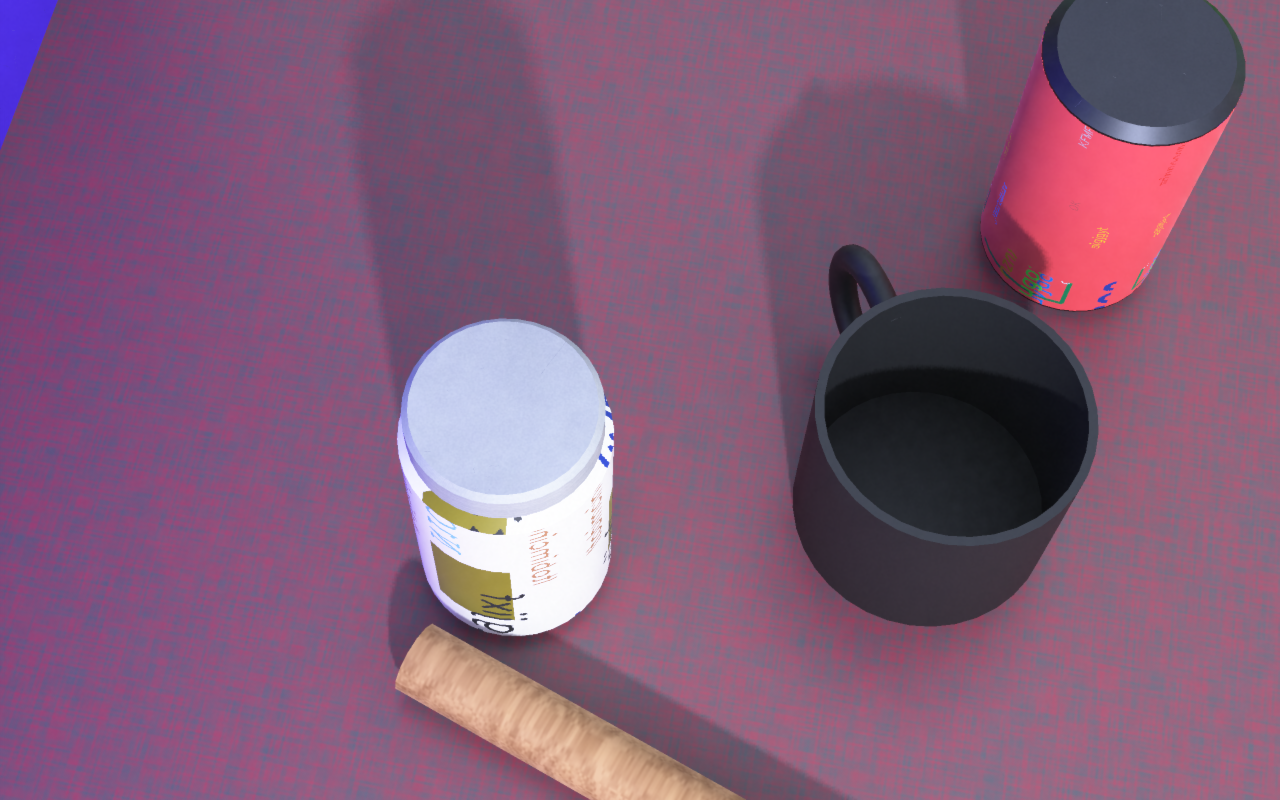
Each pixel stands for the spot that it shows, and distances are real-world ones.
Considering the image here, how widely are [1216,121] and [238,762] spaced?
380 mm

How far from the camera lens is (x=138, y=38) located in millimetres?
783

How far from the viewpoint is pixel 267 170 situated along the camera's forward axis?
0.759 metres

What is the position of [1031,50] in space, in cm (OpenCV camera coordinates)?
(15.5, -13.8, 79.0)

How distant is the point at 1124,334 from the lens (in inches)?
29.01

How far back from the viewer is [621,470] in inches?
27.93

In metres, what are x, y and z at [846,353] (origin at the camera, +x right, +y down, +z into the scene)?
(0.068, -0.015, 0.658)

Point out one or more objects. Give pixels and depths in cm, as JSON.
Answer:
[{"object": "can", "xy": [1108, 146], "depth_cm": 63.9}]

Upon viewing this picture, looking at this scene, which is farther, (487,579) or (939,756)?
(939,756)

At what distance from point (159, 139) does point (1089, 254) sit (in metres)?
0.351

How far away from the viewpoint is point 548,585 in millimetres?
638

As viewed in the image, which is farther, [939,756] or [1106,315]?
[1106,315]

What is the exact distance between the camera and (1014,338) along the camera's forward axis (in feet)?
2.181

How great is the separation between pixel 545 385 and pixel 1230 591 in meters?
0.266

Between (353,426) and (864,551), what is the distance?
19.2cm

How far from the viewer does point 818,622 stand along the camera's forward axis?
68.7cm

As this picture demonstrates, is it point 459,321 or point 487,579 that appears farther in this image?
point 459,321

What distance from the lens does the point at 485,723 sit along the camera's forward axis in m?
0.648
